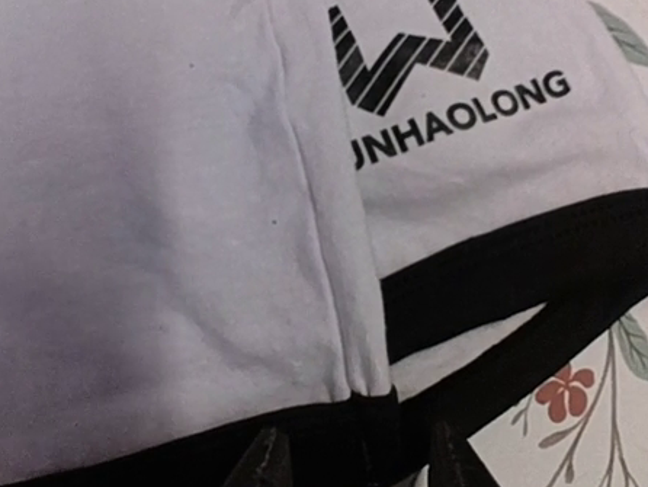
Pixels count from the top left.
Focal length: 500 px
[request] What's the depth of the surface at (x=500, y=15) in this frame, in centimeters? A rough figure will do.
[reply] 11cm
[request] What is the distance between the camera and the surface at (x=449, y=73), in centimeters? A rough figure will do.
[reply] 10cm
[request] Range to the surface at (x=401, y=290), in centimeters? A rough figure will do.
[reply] 10cm
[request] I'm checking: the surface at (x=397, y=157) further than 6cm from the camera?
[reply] Yes
